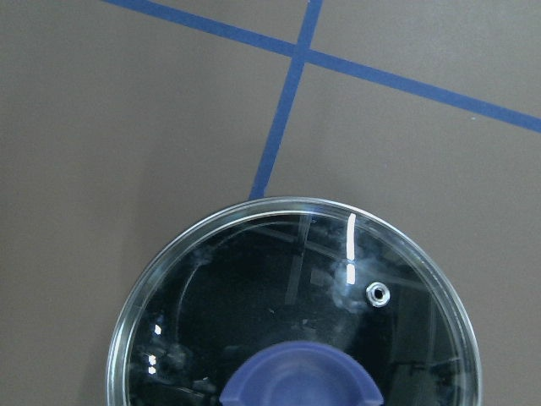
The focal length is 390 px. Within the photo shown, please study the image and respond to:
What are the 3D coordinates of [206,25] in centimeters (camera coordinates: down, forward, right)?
(-13.0, 28.6, -4.7)

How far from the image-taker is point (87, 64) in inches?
11.15

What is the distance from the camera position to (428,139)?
11.16 inches

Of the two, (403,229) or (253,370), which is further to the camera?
(403,229)

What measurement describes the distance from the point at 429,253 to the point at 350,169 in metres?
0.082

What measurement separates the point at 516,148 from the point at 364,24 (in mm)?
142

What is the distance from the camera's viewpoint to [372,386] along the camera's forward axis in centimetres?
16.2

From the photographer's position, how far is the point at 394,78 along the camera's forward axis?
0.936ft

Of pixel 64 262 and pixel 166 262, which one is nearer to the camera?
pixel 166 262

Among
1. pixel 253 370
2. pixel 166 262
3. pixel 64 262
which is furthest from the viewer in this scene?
pixel 64 262

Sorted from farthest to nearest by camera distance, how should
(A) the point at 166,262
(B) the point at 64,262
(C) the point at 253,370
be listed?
(B) the point at 64,262, (A) the point at 166,262, (C) the point at 253,370

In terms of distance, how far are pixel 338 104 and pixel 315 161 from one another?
0.148ft

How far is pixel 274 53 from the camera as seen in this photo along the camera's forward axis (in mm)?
285

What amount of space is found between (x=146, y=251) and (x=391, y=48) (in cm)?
22.9

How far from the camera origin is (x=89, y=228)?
0.277 metres

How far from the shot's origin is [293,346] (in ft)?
0.534

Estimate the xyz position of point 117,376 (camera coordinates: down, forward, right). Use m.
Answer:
(0.094, 0.214, -0.084)

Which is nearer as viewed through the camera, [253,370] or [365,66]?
[253,370]

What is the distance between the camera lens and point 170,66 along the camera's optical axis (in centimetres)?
28.4

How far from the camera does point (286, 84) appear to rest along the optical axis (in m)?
0.284

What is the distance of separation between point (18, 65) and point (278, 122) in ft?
0.633

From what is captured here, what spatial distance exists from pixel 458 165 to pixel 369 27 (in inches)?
4.69

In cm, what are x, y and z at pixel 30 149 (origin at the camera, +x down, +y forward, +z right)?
(-4.0, 28.0, -17.1)
